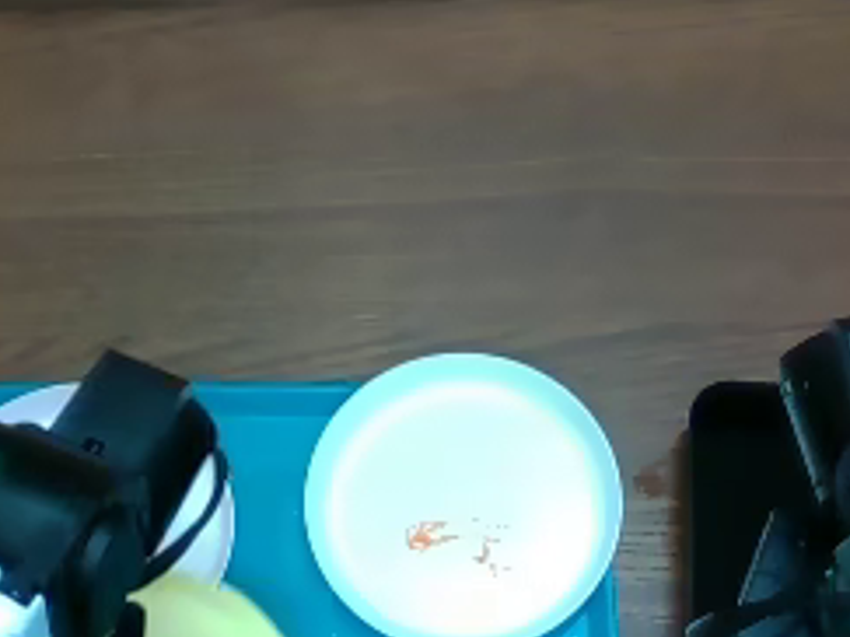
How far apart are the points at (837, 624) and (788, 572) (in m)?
0.053
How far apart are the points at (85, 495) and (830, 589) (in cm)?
31.6
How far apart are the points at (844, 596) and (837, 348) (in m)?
0.097
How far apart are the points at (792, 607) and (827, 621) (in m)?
0.031
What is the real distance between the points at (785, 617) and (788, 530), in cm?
3.8
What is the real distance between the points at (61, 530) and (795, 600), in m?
0.341
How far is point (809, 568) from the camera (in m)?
0.687
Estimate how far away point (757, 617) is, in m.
0.686
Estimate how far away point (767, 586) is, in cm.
68.8
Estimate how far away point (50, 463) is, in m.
0.527
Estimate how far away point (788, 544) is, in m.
0.691
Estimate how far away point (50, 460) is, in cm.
52.8
